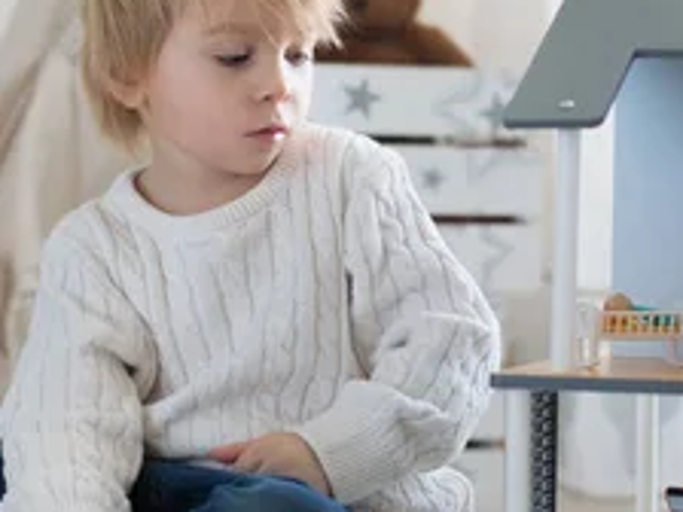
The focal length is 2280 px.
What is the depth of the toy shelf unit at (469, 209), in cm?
236.5
